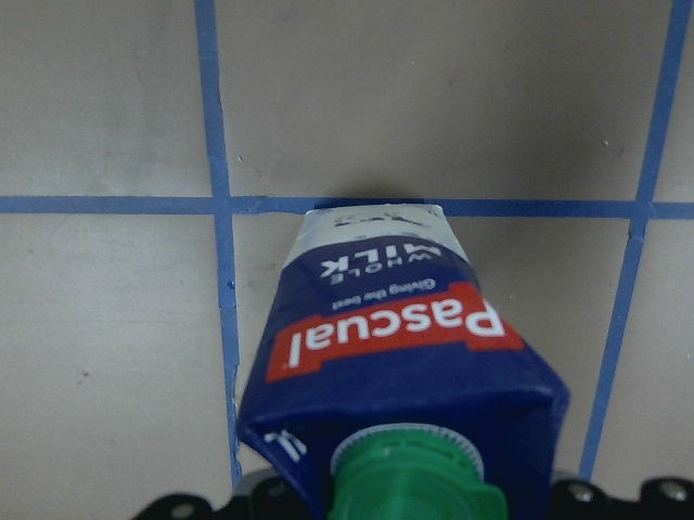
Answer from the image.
Give me the depth of the surface at (504, 313). In inches, please. Answer in JSON.
Answer:
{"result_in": 12.1}
Is the camera closer to the surface at (89, 443) than to the surface at (470, 492)? Answer in JSON.
Answer:
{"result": false}
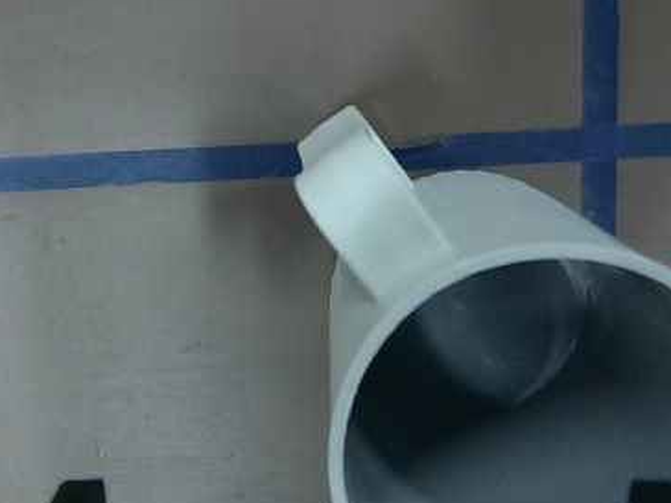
Give me the depth of the surface at (430, 240). In inches, please. Answer in JSON.
Answer:
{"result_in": 6.5}
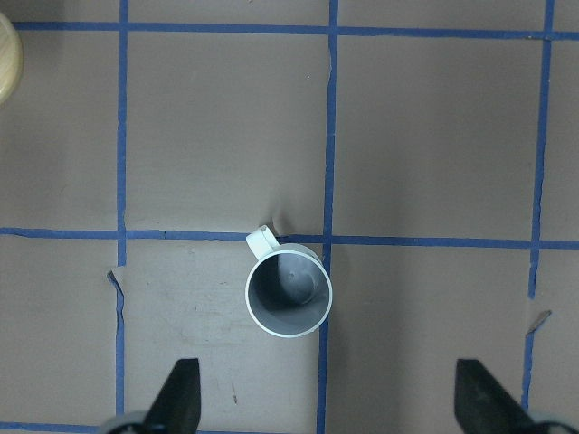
Give me the depth of the surface at (20, 151). In inches, please. Answer in JSON.
Answer:
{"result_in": 19.1}
